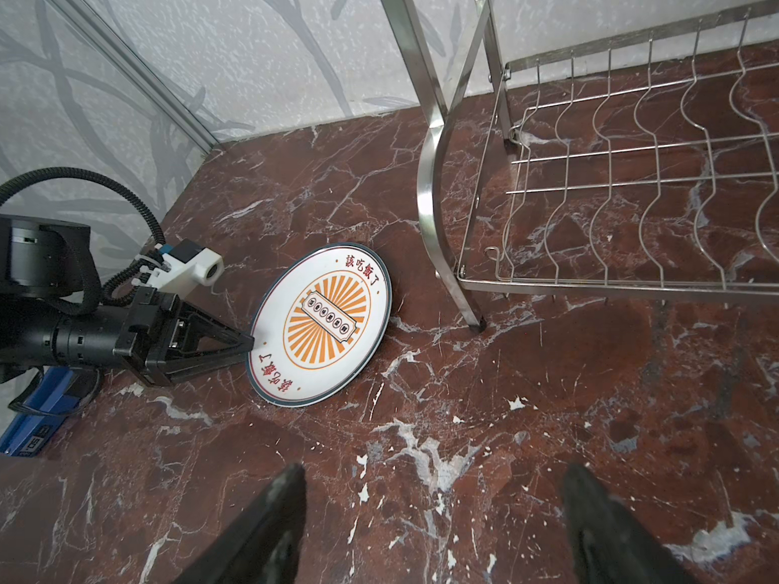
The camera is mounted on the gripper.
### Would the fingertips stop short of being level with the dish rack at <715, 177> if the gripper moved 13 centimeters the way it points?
yes

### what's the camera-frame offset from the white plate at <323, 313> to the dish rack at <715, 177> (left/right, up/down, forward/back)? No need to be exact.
37 centimeters right, 12 centimeters up, 8 centimeters back

